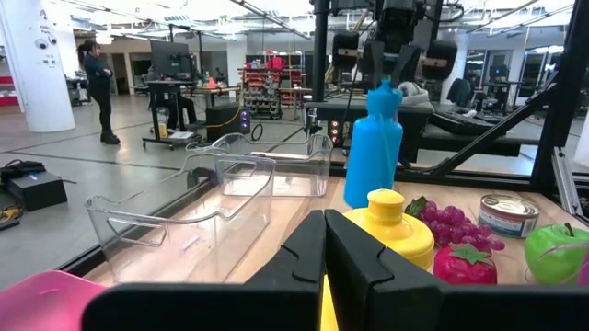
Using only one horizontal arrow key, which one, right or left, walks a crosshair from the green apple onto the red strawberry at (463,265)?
left
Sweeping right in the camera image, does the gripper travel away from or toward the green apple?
toward
